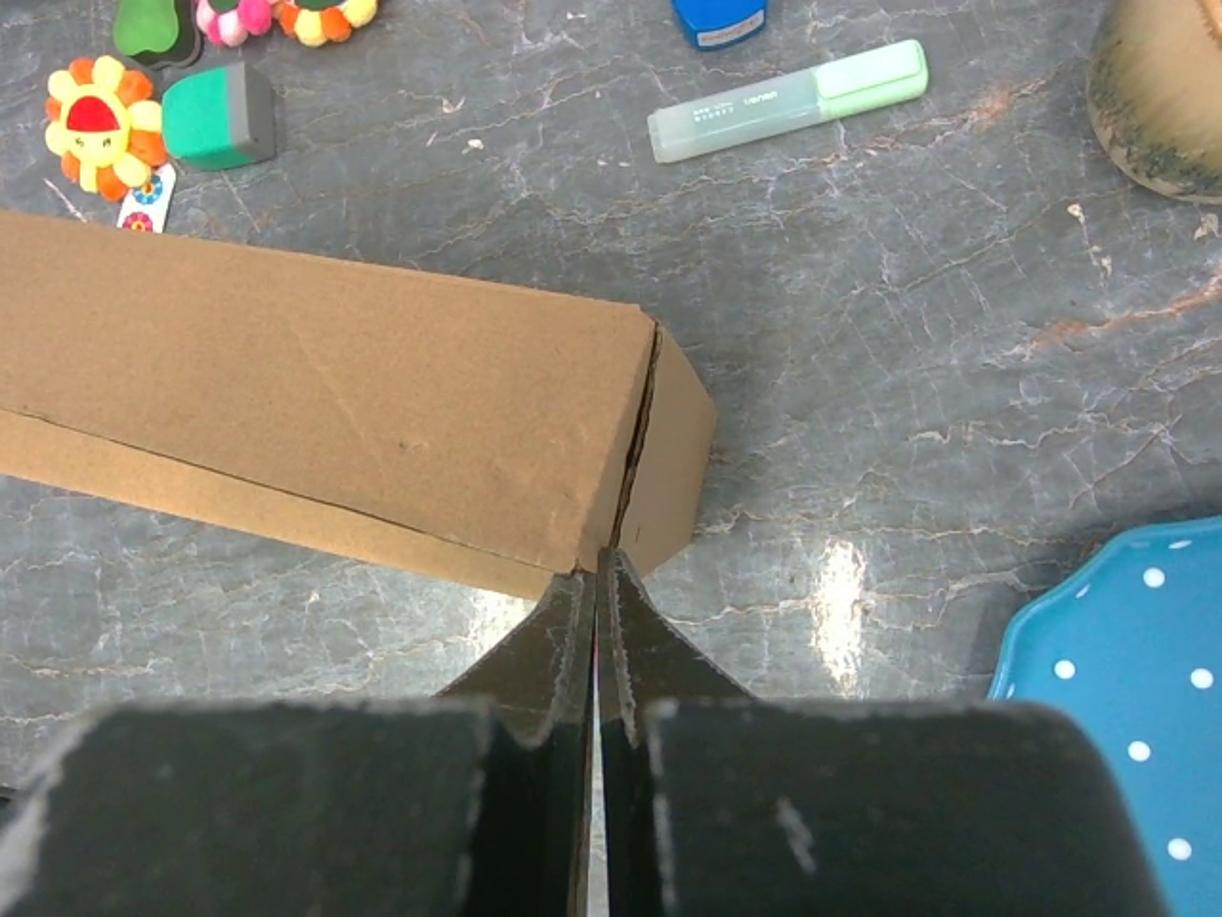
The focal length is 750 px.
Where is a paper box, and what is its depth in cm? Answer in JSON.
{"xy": [468, 430], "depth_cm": 14.6}
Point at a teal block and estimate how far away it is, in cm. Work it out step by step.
Pixel: (218, 113)
Opposite edges: (163, 115), (273, 115)
Span in the image = 273 − 163 = 110 px
True span ≈ 5.6 cm
Depth = focal length × true span ÷ span in the image = 750 × 5.6 ÷ 110 = 38.2 cm
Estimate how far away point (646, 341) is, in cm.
14.9
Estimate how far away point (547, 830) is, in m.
0.054
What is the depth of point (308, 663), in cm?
36.3
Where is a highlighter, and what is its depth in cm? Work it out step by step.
Pixel: (881, 77)
Opposite edges: (651, 138), (925, 66)
Span in the image = √((925 − 651)² + (138 − 66)²) = 283 px
True span ≈ 11.5 cm
Depth = focal length × true span ÷ span in the image = 750 × 11.5 ÷ 283 = 30.5 cm
